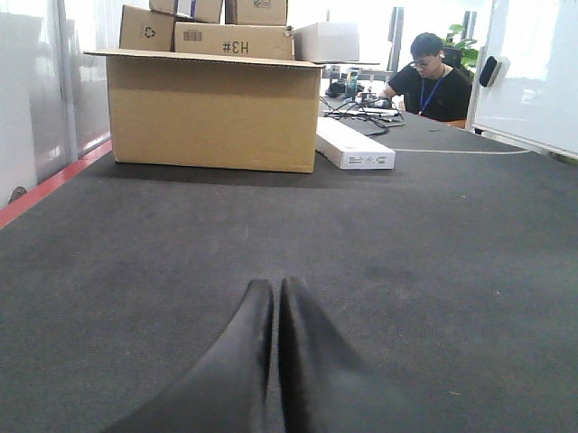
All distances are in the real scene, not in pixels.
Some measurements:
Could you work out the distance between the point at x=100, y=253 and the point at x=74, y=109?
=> about 61.5 cm
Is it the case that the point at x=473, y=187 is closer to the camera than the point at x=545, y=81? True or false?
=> true
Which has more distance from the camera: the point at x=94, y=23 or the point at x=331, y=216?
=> the point at x=94, y=23
